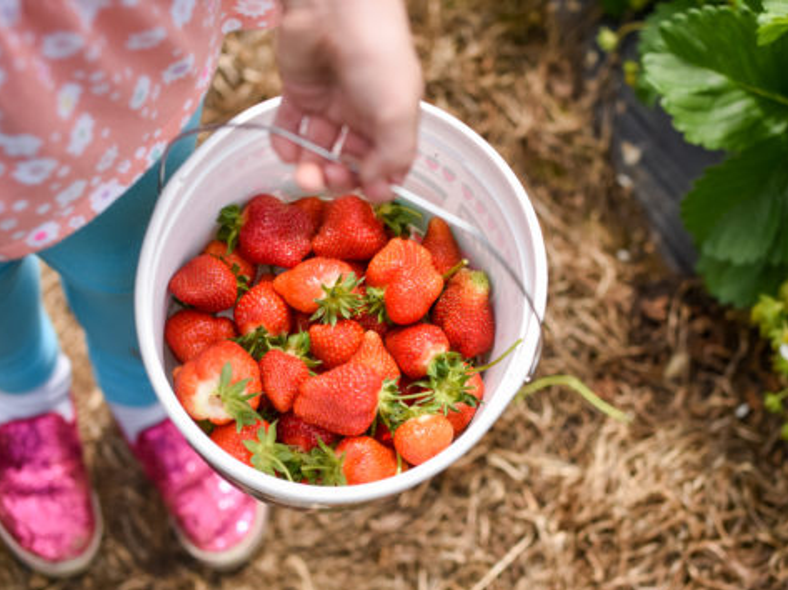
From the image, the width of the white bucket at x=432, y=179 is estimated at 0.214 metres.
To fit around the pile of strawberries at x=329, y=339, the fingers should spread 0.169 metres.
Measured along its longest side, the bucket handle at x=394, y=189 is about 0.193 metres.
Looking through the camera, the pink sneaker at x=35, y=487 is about 0.844 metres away.
